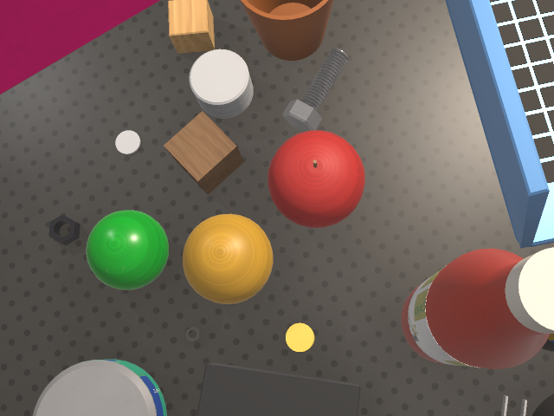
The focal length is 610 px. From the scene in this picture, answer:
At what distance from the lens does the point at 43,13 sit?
1450 mm

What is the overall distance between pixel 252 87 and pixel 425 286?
0.217 meters

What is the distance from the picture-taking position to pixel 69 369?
41.8 cm

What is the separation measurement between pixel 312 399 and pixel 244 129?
21.1 centimetres

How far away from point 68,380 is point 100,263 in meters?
0.081

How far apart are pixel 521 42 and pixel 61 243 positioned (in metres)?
0.384

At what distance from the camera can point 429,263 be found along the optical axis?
0.447m

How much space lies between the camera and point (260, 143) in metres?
0.479

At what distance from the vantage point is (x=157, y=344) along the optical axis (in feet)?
1.477

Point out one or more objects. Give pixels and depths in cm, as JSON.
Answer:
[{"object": "cap", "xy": [299, 337], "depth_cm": 42.0}, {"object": "bolt", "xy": [316, 93], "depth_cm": 46.5}, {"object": "cube", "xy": [204, 152], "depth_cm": 44.1}]

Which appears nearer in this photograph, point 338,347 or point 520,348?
point 520,348

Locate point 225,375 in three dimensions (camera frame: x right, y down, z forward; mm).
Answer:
(-34, 111, 405)

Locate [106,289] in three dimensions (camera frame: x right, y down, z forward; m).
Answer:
(-0.128, 0.061, 0.463)

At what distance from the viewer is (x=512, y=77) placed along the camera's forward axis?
0.249 m

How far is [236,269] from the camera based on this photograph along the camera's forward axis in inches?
15.68

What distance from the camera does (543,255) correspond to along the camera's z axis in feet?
0.709
